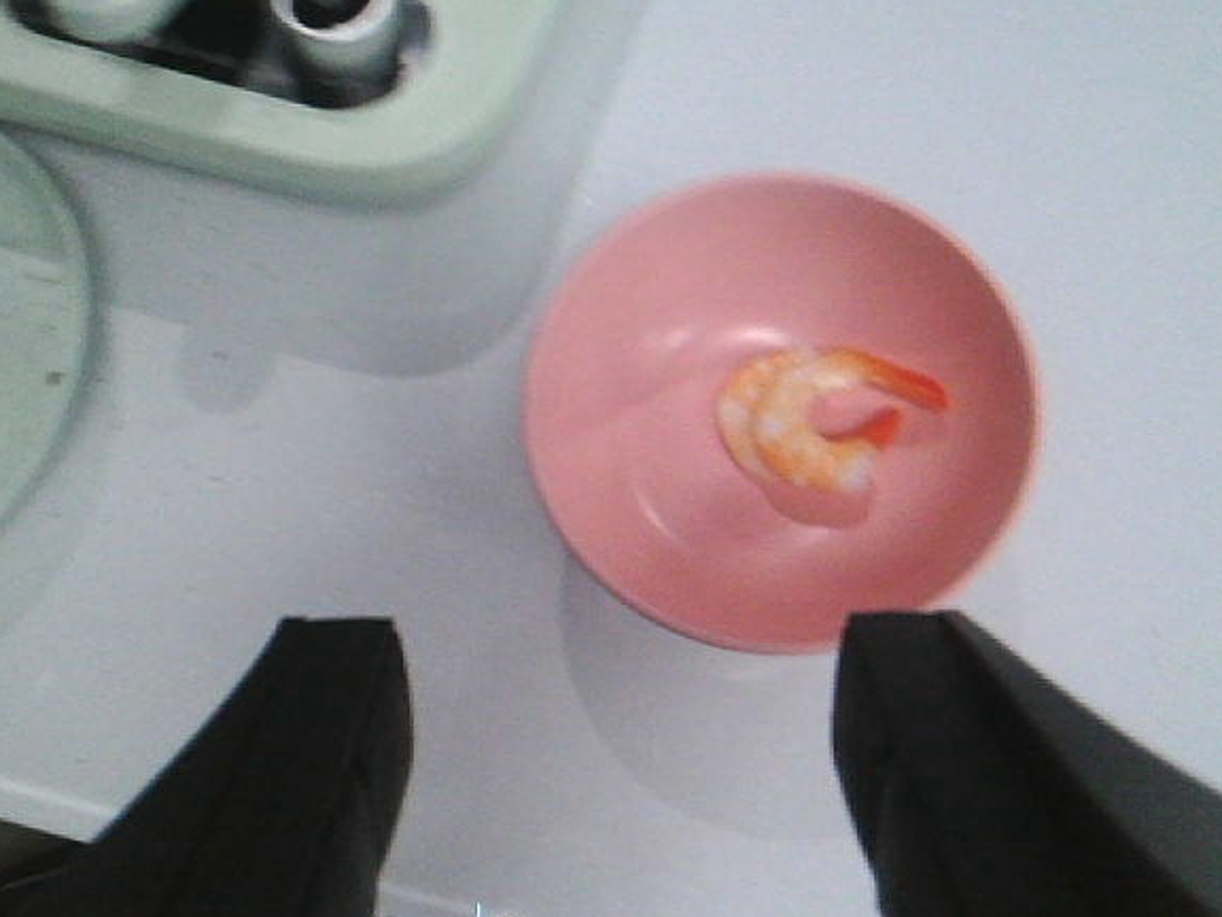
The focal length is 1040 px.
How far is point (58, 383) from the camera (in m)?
0.329
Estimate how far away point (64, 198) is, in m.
0.340
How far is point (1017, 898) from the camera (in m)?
0.075
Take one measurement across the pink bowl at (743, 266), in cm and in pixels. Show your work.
Actual size: about 13.5 cm
Edges: (550, 513), (1005, 306)
Size in the image = sqrt((1005 - 550)^2 + (513 - 306)^2) = 500 px
